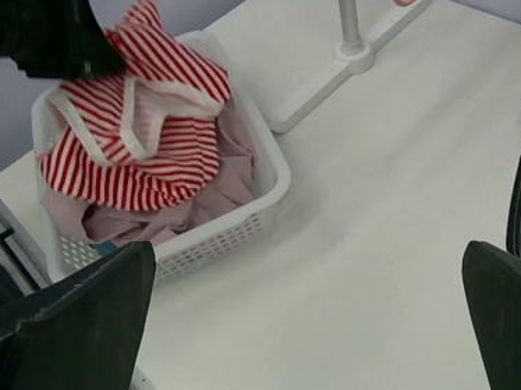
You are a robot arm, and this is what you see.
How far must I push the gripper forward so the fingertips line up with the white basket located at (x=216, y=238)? 23.3 cm.
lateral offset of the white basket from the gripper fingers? Best guess: 9.6 cm to the left.
